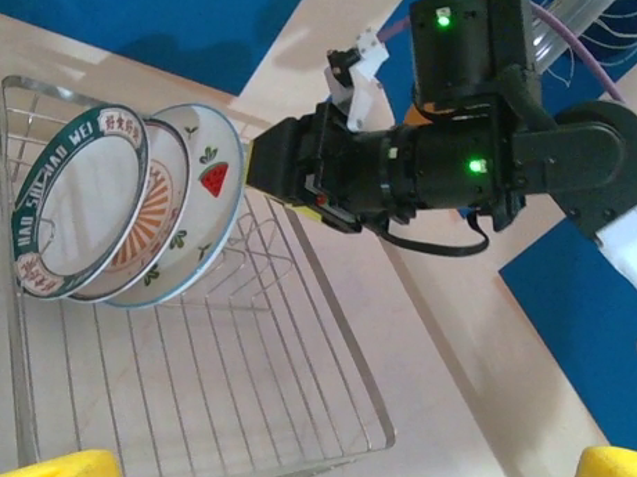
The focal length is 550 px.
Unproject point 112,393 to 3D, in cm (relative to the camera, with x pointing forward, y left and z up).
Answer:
(47.6, 18.0, -13.6)

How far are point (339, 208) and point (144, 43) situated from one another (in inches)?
14.50

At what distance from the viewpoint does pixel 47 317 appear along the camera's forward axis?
1.611 feet

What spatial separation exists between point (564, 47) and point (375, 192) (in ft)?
2.075

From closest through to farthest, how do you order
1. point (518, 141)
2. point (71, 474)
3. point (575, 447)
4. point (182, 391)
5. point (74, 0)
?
1. point (71, 474)
2. point (518, 141)
3. point (182, 391)
4. point (74, 0)
5. point (575, 447)

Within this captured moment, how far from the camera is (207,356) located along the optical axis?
21.83 inches

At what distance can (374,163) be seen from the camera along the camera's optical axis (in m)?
0.357

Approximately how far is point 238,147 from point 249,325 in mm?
231

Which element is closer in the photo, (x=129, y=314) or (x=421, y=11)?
(x=421, y=11)

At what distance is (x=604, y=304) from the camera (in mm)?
746

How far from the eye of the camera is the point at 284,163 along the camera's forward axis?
14.94 inches

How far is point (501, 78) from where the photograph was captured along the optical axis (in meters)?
0.304

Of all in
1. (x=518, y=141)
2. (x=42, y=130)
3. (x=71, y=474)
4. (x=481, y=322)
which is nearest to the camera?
(x=71, y=474)

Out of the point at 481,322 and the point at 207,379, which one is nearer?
the point at 207,379

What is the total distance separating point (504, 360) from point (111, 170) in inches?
25.46

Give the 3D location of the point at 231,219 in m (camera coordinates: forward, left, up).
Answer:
(0.455, 0.071, 0.015)

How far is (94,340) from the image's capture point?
0.501 m

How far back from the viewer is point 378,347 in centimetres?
75.8

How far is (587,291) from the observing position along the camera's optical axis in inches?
30.11

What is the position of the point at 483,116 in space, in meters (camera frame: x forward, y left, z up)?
(0.320, -0.097, 0.071)

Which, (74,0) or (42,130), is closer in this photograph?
(74,0)

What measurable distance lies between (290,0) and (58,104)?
0.282 meters

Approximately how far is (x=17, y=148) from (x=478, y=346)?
27.69 inches
